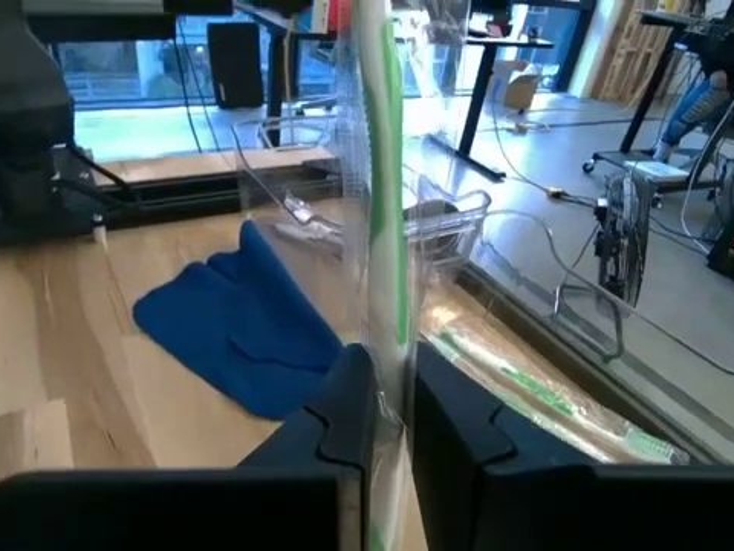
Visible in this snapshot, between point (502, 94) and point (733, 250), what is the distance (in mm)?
2411

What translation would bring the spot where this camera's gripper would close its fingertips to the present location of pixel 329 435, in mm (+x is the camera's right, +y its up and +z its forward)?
(-11, -2, -45)

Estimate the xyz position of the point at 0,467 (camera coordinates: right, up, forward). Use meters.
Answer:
(-0.216, -0.113, 0.280)

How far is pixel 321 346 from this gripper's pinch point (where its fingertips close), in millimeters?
293

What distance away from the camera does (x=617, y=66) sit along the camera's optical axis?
196.85 inches

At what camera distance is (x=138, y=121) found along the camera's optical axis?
10.608 ft

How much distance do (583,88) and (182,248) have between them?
5584 mm

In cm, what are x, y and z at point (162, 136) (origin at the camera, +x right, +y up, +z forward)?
(-129.7, 87.9, 308.2)

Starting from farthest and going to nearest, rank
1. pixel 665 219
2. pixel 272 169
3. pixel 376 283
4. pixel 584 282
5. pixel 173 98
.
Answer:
pixel 173 98 → pixel 665 219 → pixel 584 282 → pixel 272 169 → pixel 376 283

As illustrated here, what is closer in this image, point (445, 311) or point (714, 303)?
point (445, 311)

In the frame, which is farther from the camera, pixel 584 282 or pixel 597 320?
pixel 584 282

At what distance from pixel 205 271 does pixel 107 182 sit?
0.183m

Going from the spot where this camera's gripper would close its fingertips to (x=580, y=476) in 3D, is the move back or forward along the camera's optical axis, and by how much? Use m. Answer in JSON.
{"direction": "back", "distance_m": 0.071}

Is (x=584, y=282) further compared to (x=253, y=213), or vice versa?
(x=584, y=282)

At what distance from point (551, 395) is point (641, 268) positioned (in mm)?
1571

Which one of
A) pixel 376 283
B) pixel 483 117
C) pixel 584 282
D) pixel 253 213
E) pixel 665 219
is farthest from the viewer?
pixel 483 117

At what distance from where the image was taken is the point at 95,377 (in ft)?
1.136

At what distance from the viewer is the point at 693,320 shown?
2.153 meters

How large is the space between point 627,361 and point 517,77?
10.382 ft

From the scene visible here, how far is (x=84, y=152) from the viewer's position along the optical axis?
1.794 ft

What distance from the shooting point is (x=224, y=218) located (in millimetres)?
562

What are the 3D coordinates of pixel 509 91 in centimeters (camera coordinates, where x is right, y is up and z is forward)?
(122.9, 159.2, 432.8)

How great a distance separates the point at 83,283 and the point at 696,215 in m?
3.567

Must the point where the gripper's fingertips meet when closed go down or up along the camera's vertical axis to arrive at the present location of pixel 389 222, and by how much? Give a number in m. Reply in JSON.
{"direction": "up", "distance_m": 0.029}

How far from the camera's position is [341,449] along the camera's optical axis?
0.061 metres

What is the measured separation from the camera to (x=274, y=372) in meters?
0.374

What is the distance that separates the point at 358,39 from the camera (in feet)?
0.307
